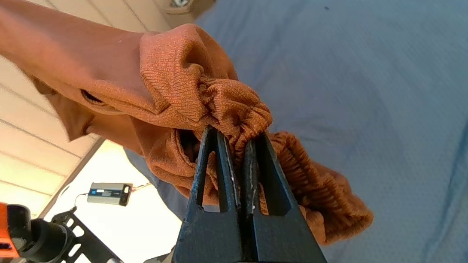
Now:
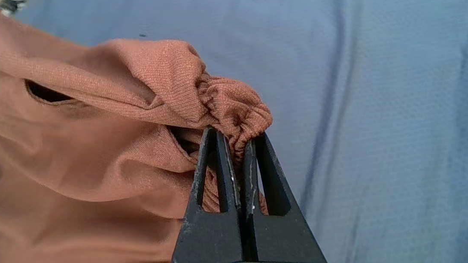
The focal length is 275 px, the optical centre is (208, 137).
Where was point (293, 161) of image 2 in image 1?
[459, 99]
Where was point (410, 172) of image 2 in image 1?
out of view
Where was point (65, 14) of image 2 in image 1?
out of view
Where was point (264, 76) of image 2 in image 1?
[435, 38]
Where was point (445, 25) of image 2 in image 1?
out of view
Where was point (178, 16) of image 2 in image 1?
out of view
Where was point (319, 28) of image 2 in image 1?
out of view
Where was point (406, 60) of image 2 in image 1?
out of view
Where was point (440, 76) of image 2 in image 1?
out of view
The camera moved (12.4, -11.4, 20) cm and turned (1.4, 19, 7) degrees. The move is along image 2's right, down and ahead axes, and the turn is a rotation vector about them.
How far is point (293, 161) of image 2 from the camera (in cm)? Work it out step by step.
In image 1: (459, 99)
Lens distortion: too large to triangulate
Depth by eye ≈ 32.7 cm
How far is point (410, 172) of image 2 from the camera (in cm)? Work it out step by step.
In image 1: out of view, so can't triangulate
Depth by eye ≈ 29.5 cm
